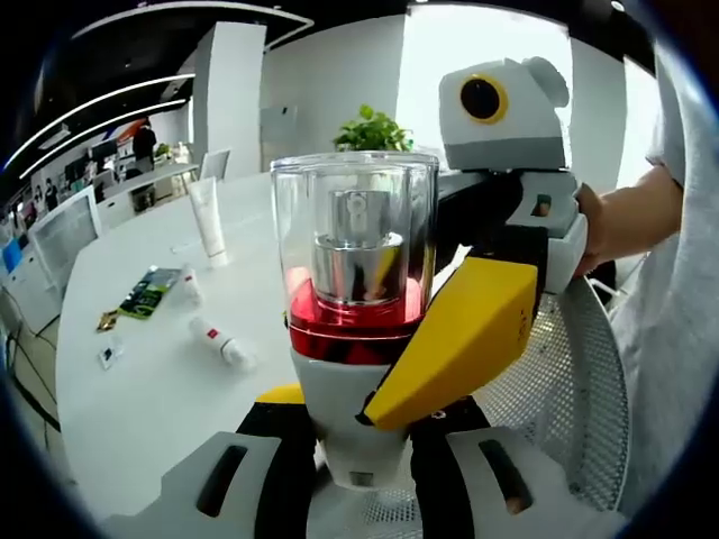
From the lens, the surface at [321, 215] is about 5.4 centimeters away.
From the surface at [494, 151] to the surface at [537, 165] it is 2.4 centimeters.
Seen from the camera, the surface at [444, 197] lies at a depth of 10.7 centimeters.
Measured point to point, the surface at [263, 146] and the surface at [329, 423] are 381.5 centimeters apart.
